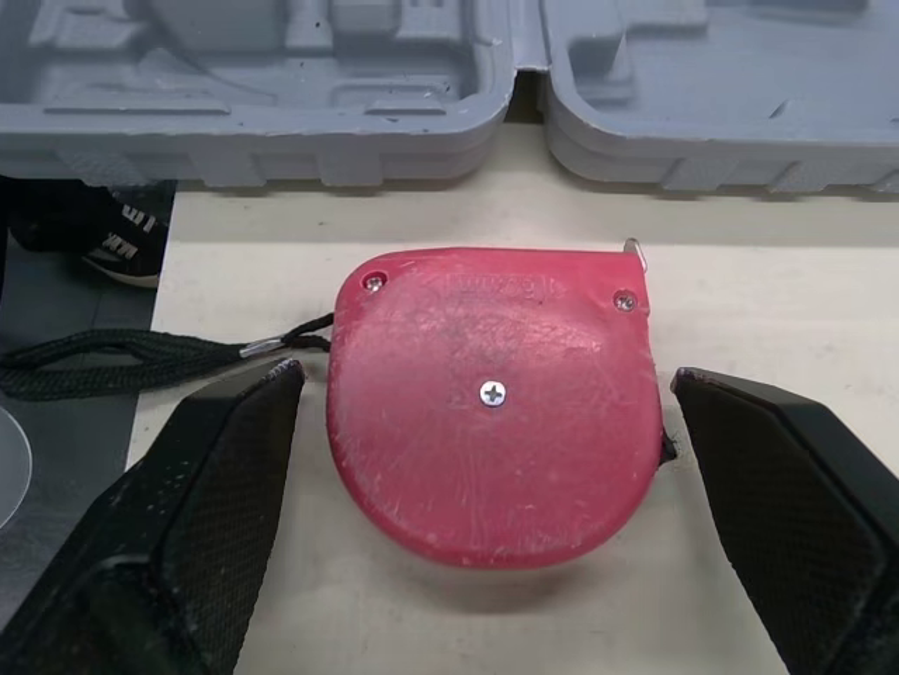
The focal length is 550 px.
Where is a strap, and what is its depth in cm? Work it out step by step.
Position in the image: (125, 364)
Edges: (164, 334), (169, 387)
Apparent span = sqrt((169 - 164)^2 + (387 - 334)^2) = 53 px
Actual span: about 1.1 cm
Depth = focal length * actual span / apparent span = 550 * 1.1 / 53 = 11.4 cm
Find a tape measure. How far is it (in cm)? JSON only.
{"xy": [493, 402], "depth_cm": 8.5}
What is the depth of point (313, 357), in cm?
10.9
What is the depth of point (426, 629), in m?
0.09
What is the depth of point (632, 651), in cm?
9.1
